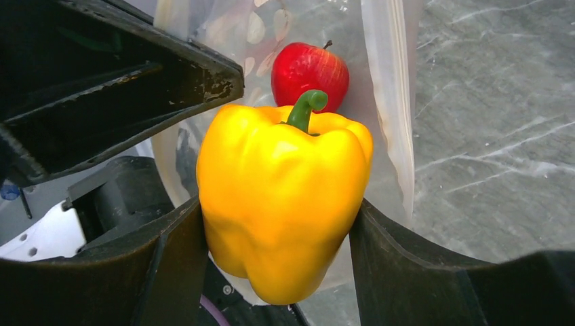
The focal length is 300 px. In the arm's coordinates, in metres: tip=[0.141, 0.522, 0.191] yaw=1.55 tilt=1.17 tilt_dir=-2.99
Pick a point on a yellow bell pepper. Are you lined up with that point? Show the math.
Yellow bell pepper: at (285, 197)
Going straight down, the gripper lands at: (281, 198)
Error right in the picture ≈ 0.021 m
Error up in the picture ≈ -0.007 m
Picture right, in the arm's axes = (cos(yaw), sin(yaw)) = (cos(1.55), sin(1.55)) = (0.021, 1.000)
Picture up, in the arm's axes = (-sin(yaw), cos(yaw)) = (-1.000, 0.021)
Move = error right × picture right + error up × picture up = 0.021 × (0.021, 1.000) + (-0.007) × (-1.000, 0.021) = (0.007, 0.021) m
Target = tip + move = (0.141, 0.522) + (0.007, 0.021) = (0.148, 0.543) m
Distance to move = √(0.007² + 0.021²) = 0.022 m
Lined up (within 0.02 m)? 0.022 ≥ 0.02, so no
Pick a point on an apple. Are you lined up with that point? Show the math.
Apple: at (310, 68)
Going straight down, the gripper lands at: (281, 198)
Error right in the picture ≈ -0.012 m (measured in the arm's xy plane; from this camera angle, the point appears right of the landing spot)
Error up in the picture ≈ 0.130 m
Picture right, in the arm's axes = (cos(yaw), sin(yaw)) = (cos(1.55), sin(1.55)) = (0.021, 1.000)
Picture up, in the arm's axes = (-sin(yaw), cos(yaw)) = (-1.000, 0.021)
Move = error right × picture right + error up × picture up = -0.012 × (0.021, 1.000) + 0.130 × (-1.000, 0.021) = (-0.130, -0.009) m
Target = tip + move = (0.141, 0.522) + (-0.130, -0.009) = (0.011, 0.513) m
Distance to move = √((-0.130)² + (-0.009)²) = 0.130 m
Lined up (within 0.02 m)? 0.130 ≥ 0.02, so no
